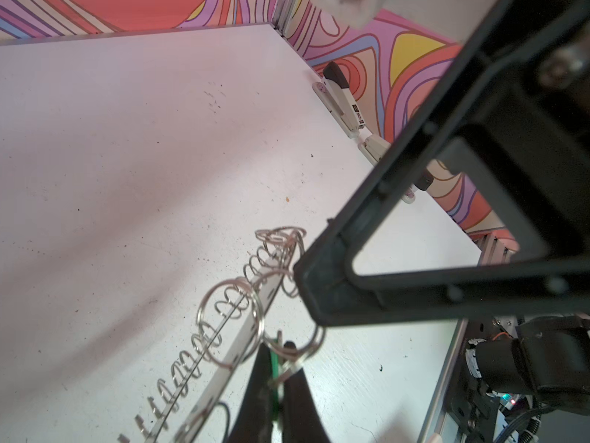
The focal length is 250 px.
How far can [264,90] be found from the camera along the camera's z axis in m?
0.491

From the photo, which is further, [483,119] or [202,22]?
[202,22]

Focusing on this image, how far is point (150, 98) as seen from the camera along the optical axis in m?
0.365

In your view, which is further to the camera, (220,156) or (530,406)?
(530,406)

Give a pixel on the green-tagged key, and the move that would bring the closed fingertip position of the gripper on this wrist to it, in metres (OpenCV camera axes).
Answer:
(275, 364), offset (0.001, -0.005, -0.013)

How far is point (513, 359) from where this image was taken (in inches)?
13.44

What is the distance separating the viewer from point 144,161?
0.315 m

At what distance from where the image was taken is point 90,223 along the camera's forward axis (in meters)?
0.256

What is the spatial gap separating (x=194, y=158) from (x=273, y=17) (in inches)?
21.11

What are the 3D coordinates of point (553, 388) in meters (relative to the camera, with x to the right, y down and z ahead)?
(0.280, 0.170, 0.298)

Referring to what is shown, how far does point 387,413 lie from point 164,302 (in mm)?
290

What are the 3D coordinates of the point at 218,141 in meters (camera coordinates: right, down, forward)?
(-0.123, -0.120, 0.384)

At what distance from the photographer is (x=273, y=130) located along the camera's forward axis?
450mm

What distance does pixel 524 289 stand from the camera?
0.181 feet

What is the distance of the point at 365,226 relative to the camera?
0.067 meters

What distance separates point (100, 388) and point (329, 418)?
9.10 inches

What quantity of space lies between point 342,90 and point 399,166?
52.1cm

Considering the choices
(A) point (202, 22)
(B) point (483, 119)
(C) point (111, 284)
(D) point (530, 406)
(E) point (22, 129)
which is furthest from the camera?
(A) point (202, 22)
